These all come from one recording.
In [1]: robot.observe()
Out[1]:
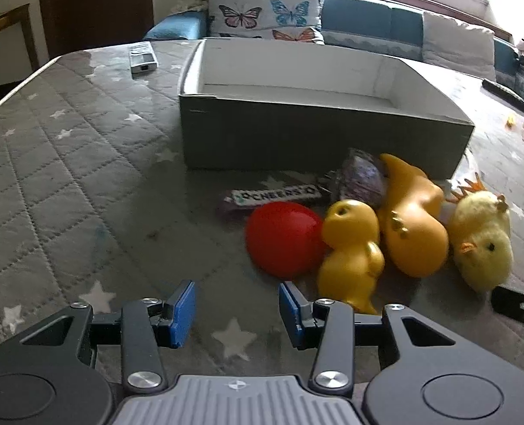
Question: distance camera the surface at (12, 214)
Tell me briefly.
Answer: That's 22.4 centimetres.

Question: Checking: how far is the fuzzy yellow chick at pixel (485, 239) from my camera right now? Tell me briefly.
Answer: It's about 18.3 centimetres away.

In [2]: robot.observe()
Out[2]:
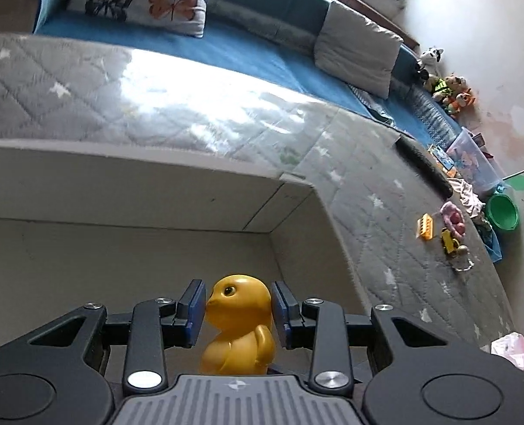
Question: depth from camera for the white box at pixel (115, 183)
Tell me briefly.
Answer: Estimated at 17.8 centimetres.

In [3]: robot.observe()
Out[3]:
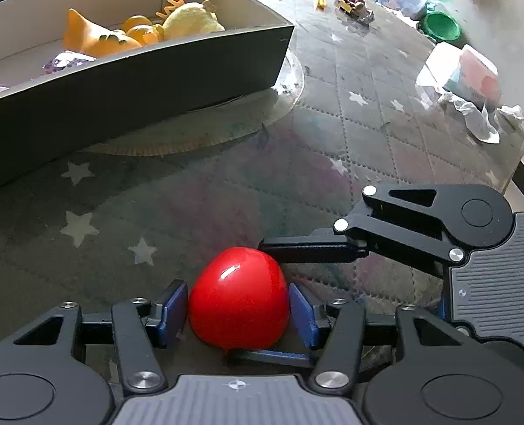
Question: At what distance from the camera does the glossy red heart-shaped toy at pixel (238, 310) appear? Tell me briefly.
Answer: Somewhere near 14.0 centimetres.

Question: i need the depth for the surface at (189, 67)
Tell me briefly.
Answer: Somewhere near 20.4 centimetres.

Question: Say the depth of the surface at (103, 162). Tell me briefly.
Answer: 19.8 centimetres from the camera.

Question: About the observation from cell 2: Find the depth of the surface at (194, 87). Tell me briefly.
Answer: 37.0 centimetres, roughly.

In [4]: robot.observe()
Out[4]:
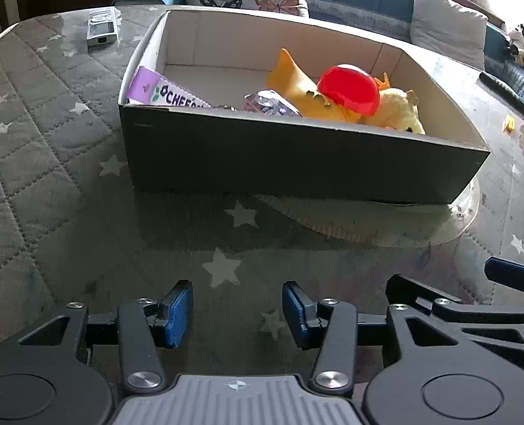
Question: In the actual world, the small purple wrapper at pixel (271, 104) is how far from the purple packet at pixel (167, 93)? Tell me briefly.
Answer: Looks like 7.9 centimetres.

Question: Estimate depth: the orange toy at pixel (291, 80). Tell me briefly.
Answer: 25.3 centimetres or so.

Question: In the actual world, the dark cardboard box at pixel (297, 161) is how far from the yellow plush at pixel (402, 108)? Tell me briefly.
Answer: It's about 12.4 centimetres.

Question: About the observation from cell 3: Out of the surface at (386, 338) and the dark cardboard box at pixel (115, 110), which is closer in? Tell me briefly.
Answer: The surface at (386, 338) is nearer the lens.

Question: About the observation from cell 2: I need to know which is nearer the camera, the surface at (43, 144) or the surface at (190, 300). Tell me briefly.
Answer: The surface at (190, 300), I think.

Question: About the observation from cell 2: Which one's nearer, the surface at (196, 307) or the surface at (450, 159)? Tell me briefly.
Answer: The nearer one is the surface at (196, 307).

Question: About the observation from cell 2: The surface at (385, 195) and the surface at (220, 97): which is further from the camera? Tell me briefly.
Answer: I'd go with the surface at (385, 195).

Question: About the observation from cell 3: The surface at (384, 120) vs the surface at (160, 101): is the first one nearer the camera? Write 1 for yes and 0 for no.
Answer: 0

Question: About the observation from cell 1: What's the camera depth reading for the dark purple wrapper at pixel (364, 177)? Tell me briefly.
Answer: I'd estimate 22.3 centimetres.

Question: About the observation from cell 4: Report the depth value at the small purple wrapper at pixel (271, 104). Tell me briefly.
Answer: 22.3 centimetres from the camera.

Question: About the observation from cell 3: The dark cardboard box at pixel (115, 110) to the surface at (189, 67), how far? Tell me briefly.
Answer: 5.9 centimetres or so.

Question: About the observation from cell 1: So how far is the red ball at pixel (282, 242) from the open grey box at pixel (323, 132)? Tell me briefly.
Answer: It comes to 10.5 centimetres.

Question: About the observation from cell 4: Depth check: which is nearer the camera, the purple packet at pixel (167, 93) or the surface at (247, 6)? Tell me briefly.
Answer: The purple packet at pixel (167, 93) is closest.

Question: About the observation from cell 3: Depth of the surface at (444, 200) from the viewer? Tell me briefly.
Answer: The surface at (444, 200) sits about 15.0 centimetres away.

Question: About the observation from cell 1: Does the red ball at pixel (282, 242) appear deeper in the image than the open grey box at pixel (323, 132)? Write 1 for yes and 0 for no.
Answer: 0

